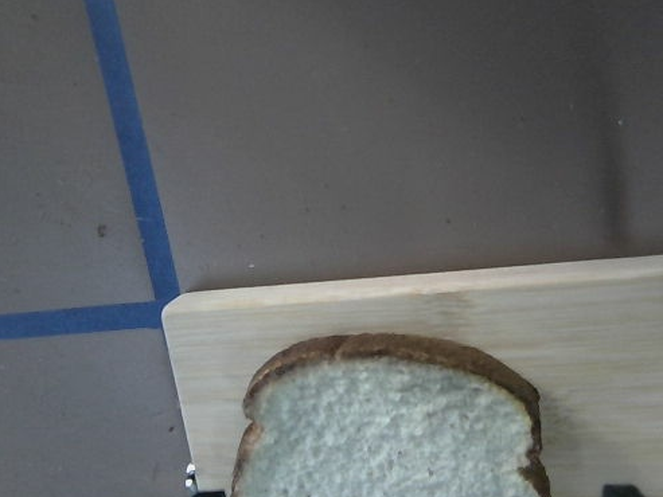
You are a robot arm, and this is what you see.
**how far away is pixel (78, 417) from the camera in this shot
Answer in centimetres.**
24.2 cm

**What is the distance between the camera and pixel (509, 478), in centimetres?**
17.7 cm

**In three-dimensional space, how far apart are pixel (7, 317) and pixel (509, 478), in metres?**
0.187 m

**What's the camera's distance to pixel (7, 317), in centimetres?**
23.8 cm

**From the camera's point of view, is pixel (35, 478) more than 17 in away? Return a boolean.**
false

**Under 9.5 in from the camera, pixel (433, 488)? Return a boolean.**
true

